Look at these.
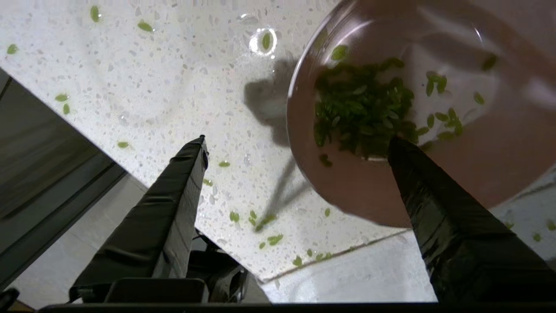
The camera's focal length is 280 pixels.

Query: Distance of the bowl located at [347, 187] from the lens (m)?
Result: 0.154 m
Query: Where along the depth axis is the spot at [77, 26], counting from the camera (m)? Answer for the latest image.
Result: 0.160 m
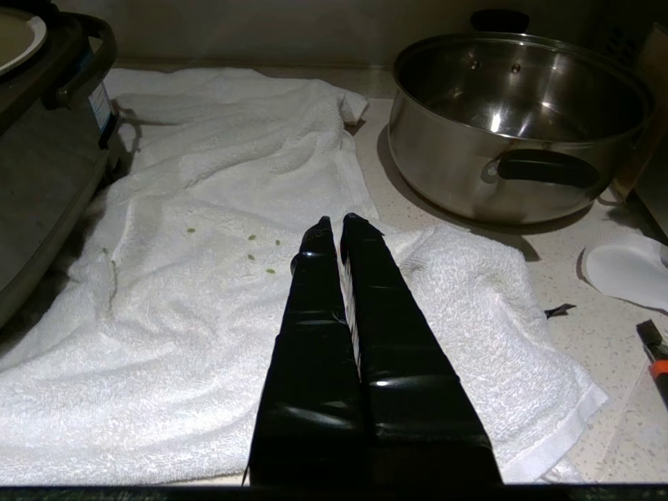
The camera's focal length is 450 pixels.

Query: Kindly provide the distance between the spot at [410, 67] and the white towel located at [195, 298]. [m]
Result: 0.344 m
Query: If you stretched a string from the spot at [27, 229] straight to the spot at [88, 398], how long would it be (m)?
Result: 0.131 m
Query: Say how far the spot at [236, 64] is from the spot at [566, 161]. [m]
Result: 0.503 m
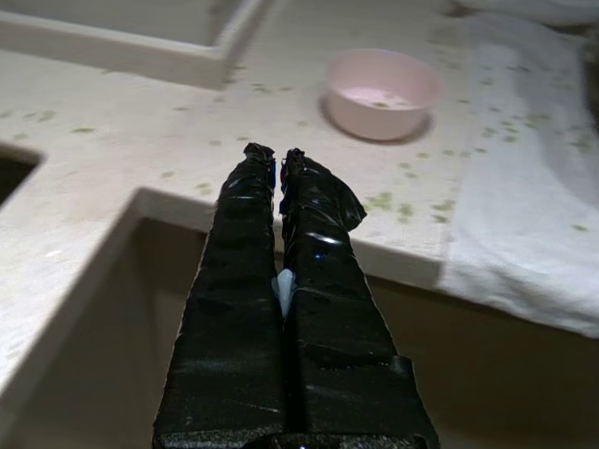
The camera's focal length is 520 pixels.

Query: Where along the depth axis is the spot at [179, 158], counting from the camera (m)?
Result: 0.486 m
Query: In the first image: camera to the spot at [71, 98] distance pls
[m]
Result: 0.183 m
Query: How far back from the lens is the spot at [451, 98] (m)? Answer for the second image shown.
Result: 0.564 m
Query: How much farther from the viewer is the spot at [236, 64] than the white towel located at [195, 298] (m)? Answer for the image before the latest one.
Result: 0.296 m
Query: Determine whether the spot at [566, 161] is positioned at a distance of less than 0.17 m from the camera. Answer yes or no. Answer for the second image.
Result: No
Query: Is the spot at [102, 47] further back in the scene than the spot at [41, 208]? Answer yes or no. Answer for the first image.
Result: No
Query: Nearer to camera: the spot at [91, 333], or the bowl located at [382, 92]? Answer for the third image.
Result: The spot at [91, 333]
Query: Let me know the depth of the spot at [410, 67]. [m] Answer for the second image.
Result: 0.506 m
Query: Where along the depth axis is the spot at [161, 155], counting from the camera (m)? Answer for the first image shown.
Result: 0.197 m
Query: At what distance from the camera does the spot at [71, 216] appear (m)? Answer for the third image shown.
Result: 0.414 m
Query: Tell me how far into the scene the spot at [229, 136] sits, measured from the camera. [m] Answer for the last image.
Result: 0.518 m
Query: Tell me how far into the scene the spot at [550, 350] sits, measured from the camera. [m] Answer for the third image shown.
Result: 0.508 m
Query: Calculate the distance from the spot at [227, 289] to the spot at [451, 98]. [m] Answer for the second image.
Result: 0.371 m
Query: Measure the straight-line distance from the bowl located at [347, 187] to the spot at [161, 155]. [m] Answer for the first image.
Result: 0.129 m
